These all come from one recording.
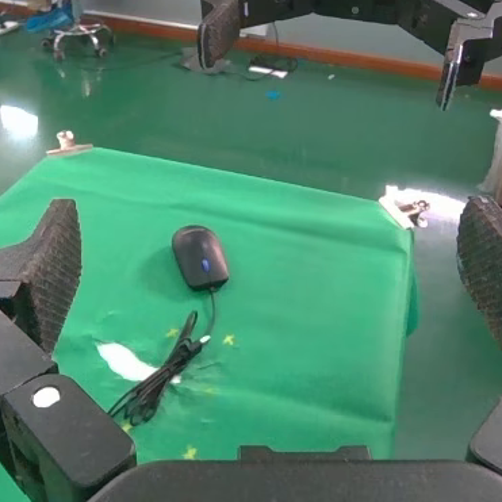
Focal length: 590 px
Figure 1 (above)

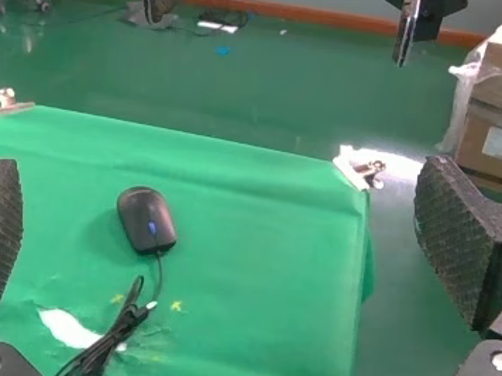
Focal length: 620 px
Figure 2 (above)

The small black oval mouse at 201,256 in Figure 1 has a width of 0.060m.
